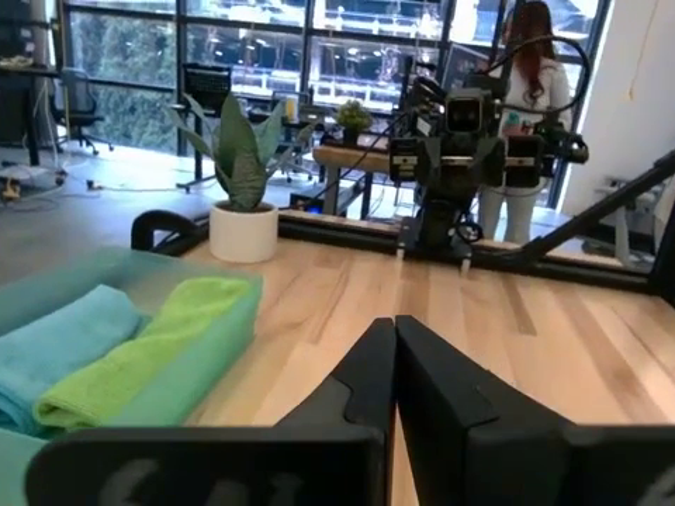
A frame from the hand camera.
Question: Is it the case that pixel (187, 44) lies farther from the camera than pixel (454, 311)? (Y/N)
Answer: Y

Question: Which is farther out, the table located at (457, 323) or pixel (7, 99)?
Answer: pixel (7, 99)

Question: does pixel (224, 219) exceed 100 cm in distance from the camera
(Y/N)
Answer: N

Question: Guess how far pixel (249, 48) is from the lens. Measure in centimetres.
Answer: 400 cm

